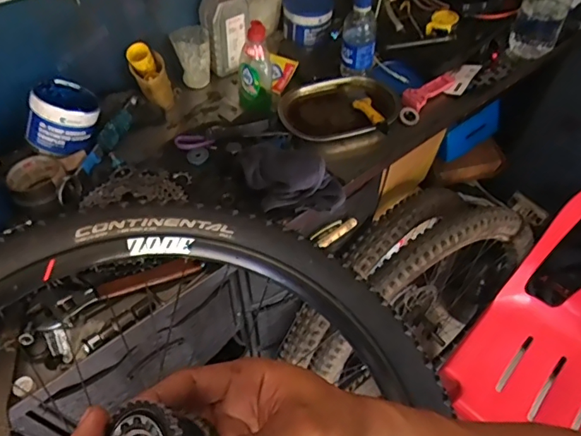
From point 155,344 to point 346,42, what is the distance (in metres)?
0.65

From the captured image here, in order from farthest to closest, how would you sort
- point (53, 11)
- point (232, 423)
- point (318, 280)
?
point (53, 11) > point (318, 280) > point (232, 423)

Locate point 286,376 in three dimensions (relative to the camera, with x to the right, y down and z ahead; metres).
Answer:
(-0.002, 0.096, 0.289)

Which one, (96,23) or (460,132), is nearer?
(96,23)

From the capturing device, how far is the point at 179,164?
810mm

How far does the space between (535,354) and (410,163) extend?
1.751 feet

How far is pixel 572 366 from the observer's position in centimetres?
108.4

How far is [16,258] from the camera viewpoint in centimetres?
56.2

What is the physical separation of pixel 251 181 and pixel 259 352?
48.1cm

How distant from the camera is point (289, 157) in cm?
71.7

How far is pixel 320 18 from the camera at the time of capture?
95.5 centimetres

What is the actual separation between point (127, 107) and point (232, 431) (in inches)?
27.89

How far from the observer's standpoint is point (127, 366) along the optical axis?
0.71 meters

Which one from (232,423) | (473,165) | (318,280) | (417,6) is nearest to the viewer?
(232,423)

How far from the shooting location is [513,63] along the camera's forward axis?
99.3 centimetres

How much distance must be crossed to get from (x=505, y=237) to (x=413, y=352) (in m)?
0.59

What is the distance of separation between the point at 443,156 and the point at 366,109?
46.9 centimetres

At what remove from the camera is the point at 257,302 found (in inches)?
35.96

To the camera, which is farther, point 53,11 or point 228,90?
point 228,90

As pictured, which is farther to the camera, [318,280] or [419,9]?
[419,9]

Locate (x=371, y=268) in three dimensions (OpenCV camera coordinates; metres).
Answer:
(0.157, 0.098, 0.928)

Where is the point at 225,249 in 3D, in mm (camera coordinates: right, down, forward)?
(-88, 43, 644)

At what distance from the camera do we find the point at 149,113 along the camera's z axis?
34.61 inches
